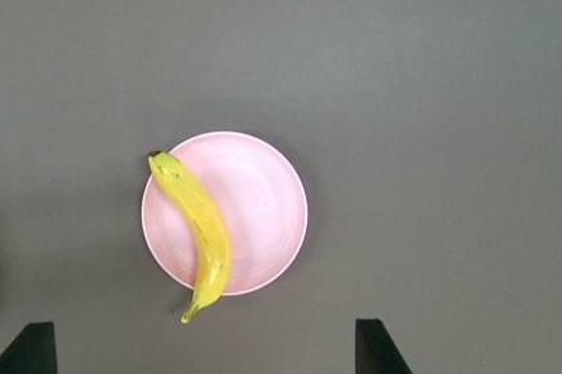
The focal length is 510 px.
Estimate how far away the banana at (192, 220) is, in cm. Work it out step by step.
True size ≈ 16.8 cm
Edges: (181, 163), (210, 303)
Apparent size = √((210 - 181)² + (303 - 163)²) = 143 px
Distance = focal length × true size / apparent size = 510 × 16.8 / 143 = 59.9 cm
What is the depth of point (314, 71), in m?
0.61
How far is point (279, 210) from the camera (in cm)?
62.1
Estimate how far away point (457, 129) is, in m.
0.62
